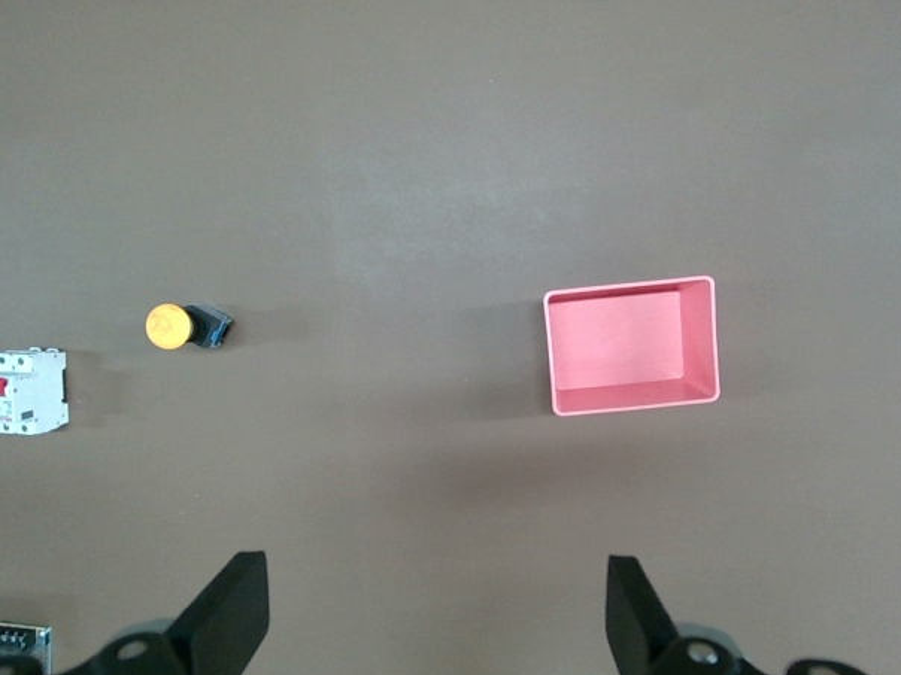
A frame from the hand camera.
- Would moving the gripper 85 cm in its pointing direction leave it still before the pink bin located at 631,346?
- Nope.
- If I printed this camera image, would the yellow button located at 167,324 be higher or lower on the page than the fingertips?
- Higher.
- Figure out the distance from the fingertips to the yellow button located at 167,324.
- 425 mm.
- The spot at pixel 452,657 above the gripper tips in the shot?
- Nope.
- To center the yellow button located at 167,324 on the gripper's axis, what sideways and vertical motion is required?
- Left by 254 mm and up by 52 mm.
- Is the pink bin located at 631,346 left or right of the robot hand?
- Right.
